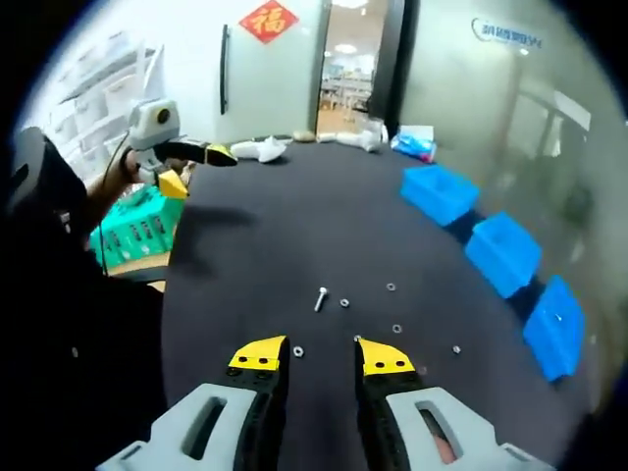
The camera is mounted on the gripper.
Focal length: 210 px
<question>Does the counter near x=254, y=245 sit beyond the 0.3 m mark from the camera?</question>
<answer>no</answer>
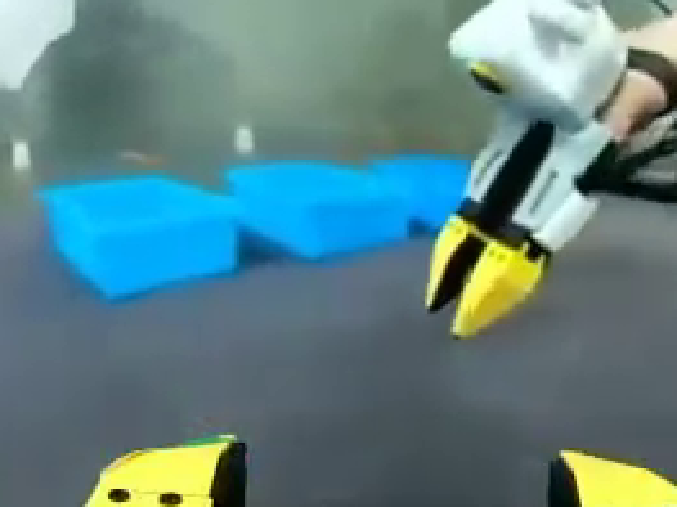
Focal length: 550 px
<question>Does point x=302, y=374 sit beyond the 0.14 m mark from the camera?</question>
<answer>yes</answer>
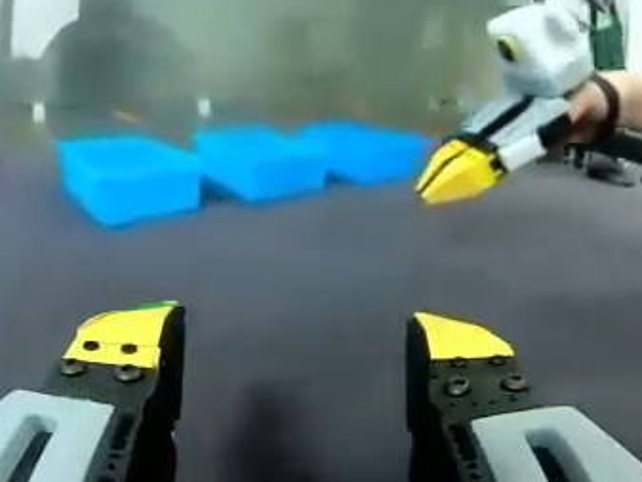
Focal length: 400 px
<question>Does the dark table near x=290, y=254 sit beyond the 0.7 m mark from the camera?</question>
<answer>no</answer>
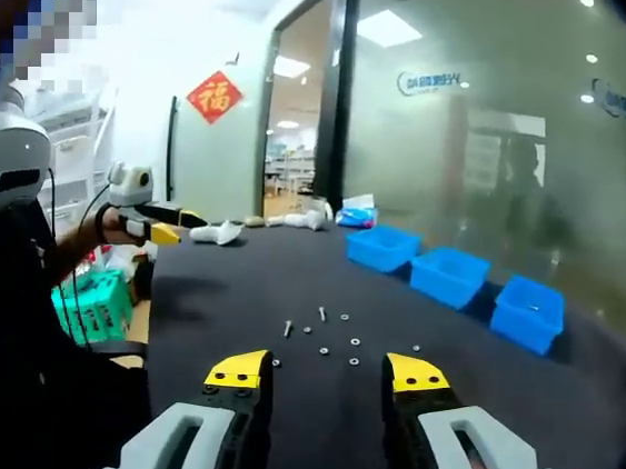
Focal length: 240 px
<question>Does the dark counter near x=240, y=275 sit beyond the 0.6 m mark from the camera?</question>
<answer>no</answer>
